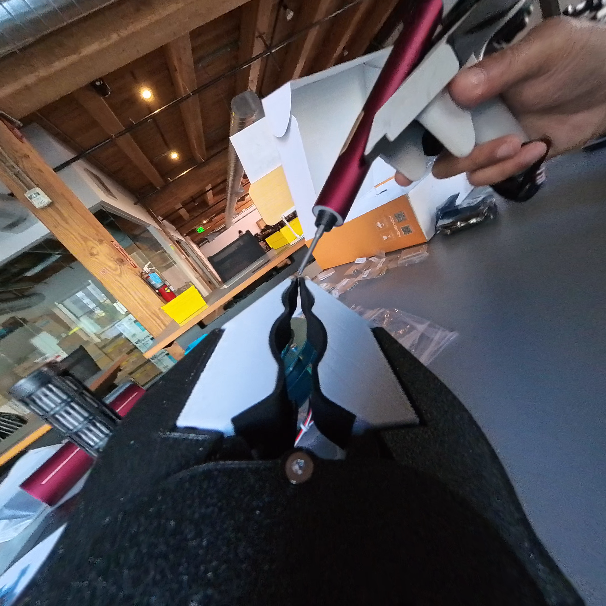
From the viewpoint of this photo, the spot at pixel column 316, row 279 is 60.8 centimetres away.
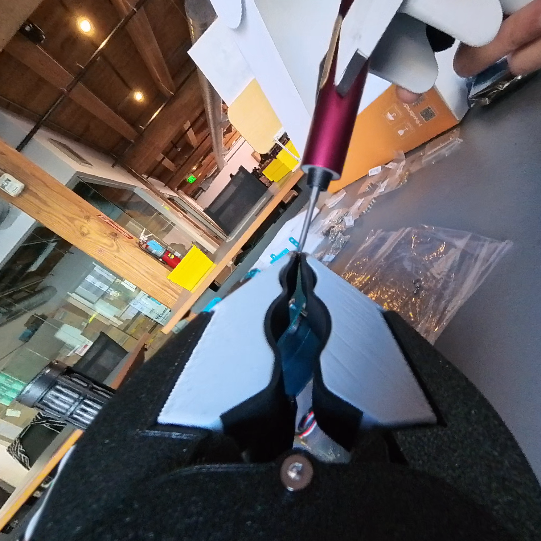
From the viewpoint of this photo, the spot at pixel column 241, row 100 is 126.5 centimetres away.
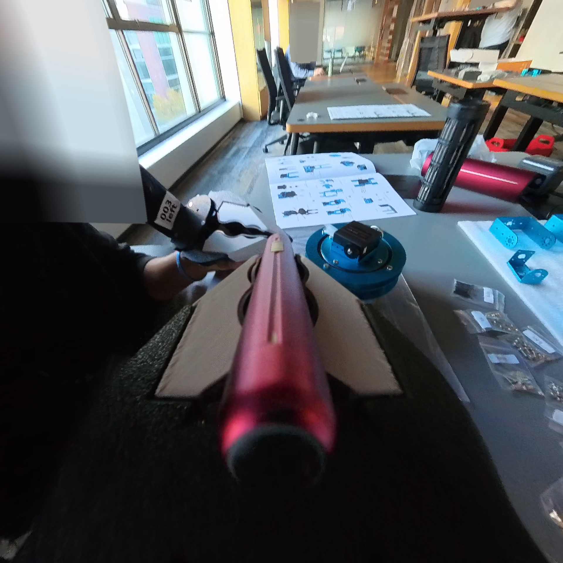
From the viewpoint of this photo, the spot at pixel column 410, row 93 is 146.8 centimetres away.
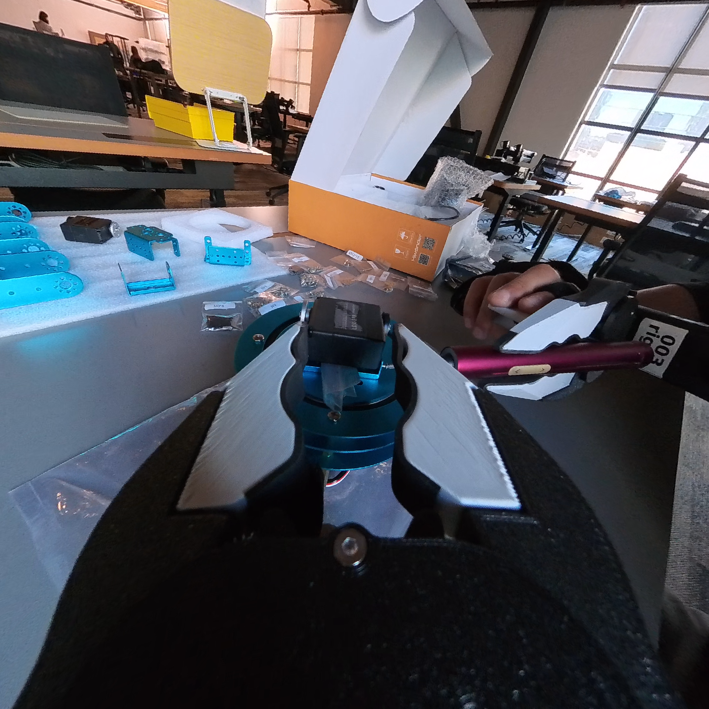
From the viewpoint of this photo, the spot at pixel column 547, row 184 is 326.4 centimetres away.
